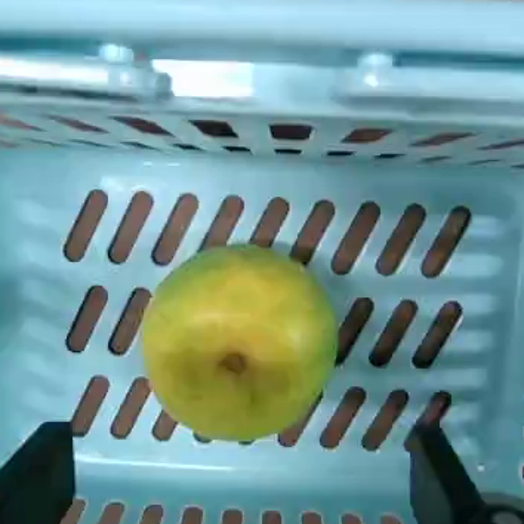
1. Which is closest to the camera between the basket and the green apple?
the basket
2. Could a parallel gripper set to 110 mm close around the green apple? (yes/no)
yes
